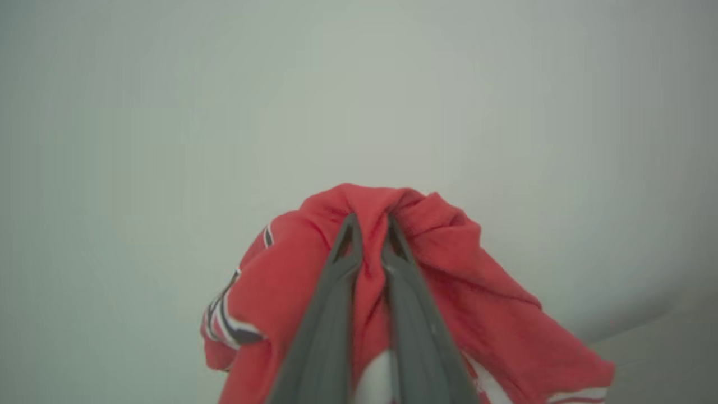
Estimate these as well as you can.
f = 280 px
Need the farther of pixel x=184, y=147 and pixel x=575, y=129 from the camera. That's pixel x=575, y=129.
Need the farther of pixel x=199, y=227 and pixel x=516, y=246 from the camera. That's pixel x=516, y=246.
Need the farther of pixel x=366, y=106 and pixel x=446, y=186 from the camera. That's pixel x=446, y=186.
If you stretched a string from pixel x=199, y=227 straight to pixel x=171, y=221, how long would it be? Straight line: 44 mm.
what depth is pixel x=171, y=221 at Close to 437 mm.
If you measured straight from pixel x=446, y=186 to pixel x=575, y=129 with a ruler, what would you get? That's roughly 263 mm.
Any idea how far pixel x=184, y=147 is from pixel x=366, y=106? Roughly 282 mm in a straight line.
